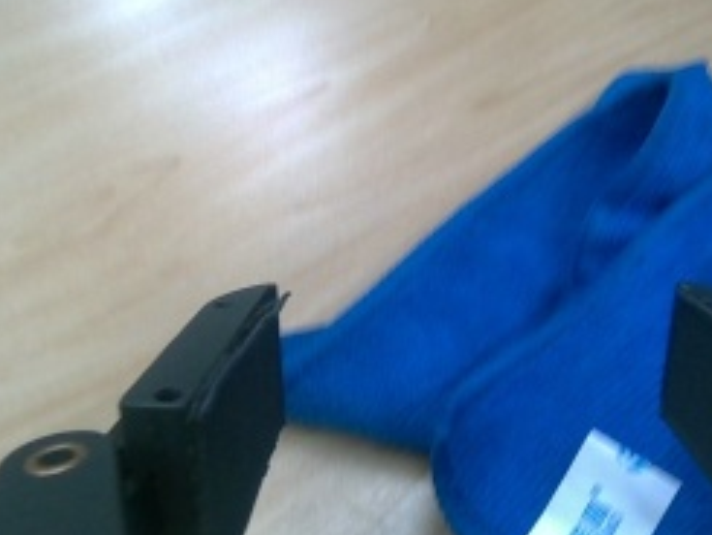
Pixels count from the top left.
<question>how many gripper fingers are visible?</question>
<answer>Two gripper fingers are visible.</answer>
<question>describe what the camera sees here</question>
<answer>A folded blue cloth with a white tag lies on a light wood-grain surface, with black gripper fingers at the left and right edges.</answer>
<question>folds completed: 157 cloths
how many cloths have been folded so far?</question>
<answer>157 cloths have been folded so far.</answer>
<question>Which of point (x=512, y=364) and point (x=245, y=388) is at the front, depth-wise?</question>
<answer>point (x=245, y=388)</answer>
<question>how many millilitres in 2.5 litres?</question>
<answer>2500 millilitres</answer>
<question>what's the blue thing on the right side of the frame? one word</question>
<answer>Cloth</answer>
